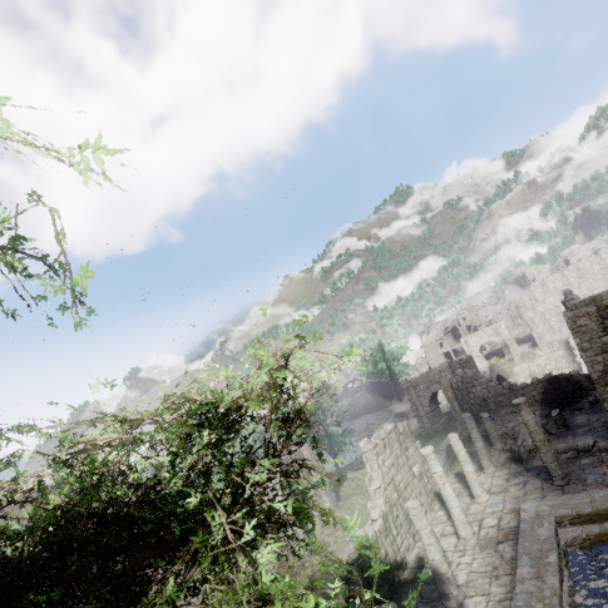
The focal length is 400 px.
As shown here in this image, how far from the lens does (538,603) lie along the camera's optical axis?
1031 centimetres

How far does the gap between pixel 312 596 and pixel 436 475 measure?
1688 centimetres

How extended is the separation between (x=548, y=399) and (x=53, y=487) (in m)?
29.6

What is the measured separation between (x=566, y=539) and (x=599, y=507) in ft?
5.39

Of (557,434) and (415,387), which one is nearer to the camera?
(557,434)

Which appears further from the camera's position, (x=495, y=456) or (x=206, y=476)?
(x=495, y=456)

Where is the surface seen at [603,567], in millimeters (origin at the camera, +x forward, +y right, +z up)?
(11299, 9190, -8085)

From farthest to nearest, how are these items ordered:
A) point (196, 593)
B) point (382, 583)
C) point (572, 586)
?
1. point (382, 583)
2. point (572, 586)
3. point (196, 593)

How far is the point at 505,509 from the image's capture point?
16300mm

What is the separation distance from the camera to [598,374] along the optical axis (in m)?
17.6

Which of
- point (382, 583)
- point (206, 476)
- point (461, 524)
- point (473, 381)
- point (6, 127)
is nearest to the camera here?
point (6, 127)

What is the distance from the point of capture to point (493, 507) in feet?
55.7

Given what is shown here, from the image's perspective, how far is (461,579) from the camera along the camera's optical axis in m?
13.2

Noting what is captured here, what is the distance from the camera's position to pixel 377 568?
1.04 metres

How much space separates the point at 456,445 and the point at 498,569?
6.11 m

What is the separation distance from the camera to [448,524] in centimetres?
1710

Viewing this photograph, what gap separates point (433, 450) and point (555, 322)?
56.6 metres

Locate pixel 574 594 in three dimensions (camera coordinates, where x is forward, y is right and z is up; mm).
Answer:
(10847, 8006, -8602)

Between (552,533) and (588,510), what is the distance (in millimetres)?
1665

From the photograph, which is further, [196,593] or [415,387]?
[415,387]

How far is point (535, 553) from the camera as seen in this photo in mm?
12401

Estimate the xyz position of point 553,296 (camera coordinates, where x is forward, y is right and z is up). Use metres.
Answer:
(60.87, 38.70, 0.79)

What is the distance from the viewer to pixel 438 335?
7841cm
